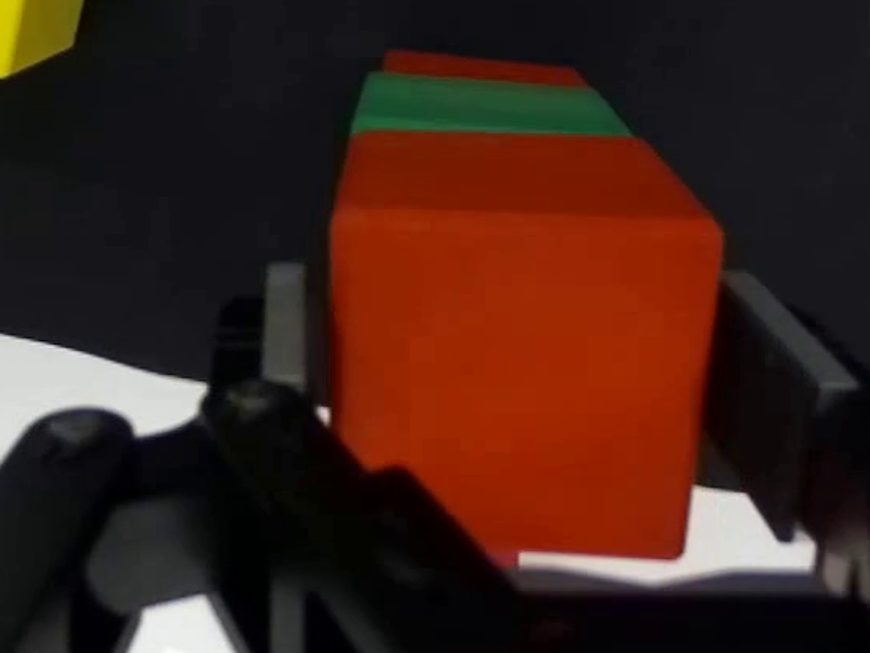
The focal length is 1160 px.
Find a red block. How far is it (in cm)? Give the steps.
Location: (523, 247)
Opposite edges: (332, 338), (706, 351)
Apparent size = √((706 - 332)² + (351 - 338)²) = 374 px
Real size ≈ 4.9 cm
Depth = focal length × real size / apparent size = 1160 × 4.9 / 374 = 15.2 cm
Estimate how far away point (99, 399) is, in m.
0.346
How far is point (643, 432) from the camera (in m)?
0.157
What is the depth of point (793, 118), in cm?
29.6
